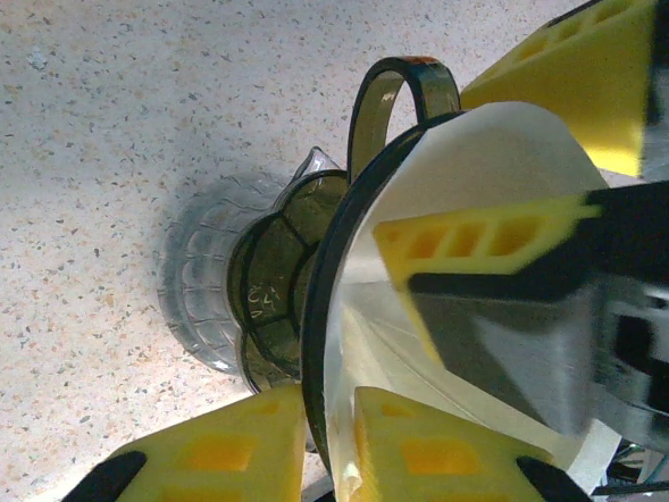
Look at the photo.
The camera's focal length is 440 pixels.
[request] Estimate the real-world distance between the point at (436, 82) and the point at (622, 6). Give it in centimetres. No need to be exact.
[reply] That's roughly 6 centimetres.
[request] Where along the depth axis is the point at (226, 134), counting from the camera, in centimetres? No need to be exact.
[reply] Approximately 25 centimetres.
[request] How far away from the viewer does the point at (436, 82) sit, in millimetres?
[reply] 104 millimetres, roughly.
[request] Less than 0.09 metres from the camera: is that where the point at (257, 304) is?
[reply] nope
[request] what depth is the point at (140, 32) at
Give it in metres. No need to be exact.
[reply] That's 0.23 metres.
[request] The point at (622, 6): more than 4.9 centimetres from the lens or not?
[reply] yep
